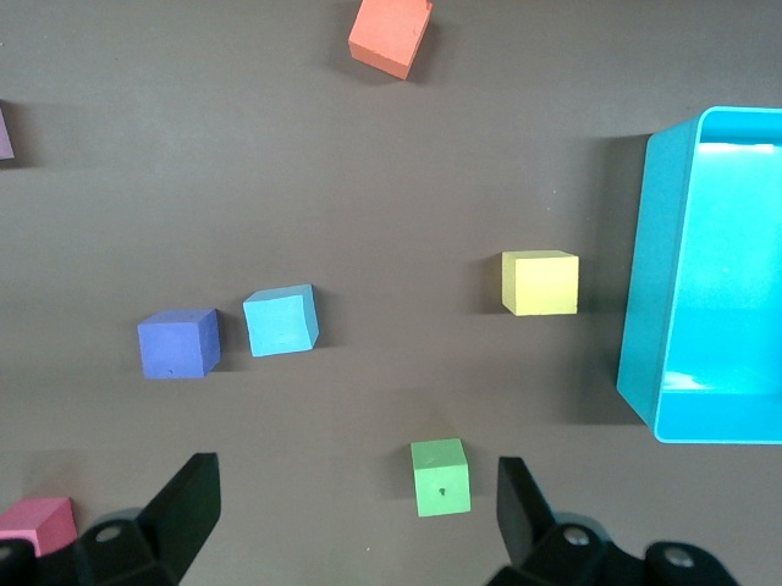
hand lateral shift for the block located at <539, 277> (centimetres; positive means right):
+15.9
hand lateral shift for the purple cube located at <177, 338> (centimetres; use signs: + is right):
-20.8
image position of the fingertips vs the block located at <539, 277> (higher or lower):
lower
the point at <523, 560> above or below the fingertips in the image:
below
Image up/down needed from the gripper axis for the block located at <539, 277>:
up
